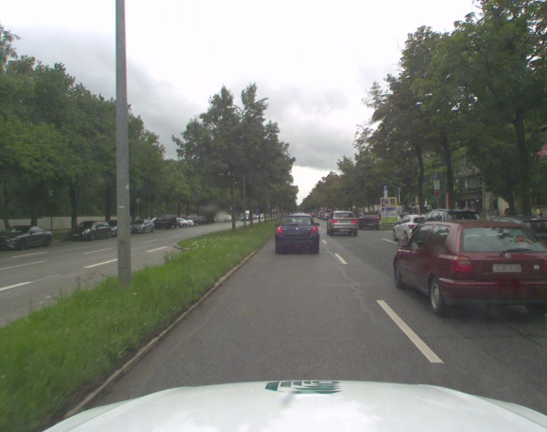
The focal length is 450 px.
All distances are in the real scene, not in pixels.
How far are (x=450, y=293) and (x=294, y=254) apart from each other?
10.8 meters

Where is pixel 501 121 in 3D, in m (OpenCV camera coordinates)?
(8.51, -3.46, 16.34)

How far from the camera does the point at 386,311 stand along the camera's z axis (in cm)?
679

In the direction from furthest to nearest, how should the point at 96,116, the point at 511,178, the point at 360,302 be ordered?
1. the point at 511,178
2. the point at 96,116
3. the point at 360,302

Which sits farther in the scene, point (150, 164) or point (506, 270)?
point (150, 164)

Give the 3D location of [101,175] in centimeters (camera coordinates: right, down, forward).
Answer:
(-1303, -310, 3541)

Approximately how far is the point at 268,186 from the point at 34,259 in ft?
85.9

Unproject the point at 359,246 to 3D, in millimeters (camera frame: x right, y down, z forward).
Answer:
(3917, 1352, 20074)

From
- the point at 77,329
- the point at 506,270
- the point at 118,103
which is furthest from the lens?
the point at 118,103

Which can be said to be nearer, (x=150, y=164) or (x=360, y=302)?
(x=360, y=302)

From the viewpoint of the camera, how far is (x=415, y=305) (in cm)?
714

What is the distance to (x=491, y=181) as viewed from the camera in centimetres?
5250

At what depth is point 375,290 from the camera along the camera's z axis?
28.8 feet

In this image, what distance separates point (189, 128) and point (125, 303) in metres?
24.0

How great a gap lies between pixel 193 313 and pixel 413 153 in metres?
25.7

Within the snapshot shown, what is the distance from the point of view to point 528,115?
56.4 ft

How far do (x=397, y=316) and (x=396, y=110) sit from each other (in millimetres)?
19476

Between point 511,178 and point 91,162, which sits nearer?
point 91,162

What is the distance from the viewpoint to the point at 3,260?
62.9 ft

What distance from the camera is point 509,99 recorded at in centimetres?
1530

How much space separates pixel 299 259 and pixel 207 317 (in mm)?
7965

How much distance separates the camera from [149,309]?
591cm

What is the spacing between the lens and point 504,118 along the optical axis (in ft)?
52.6
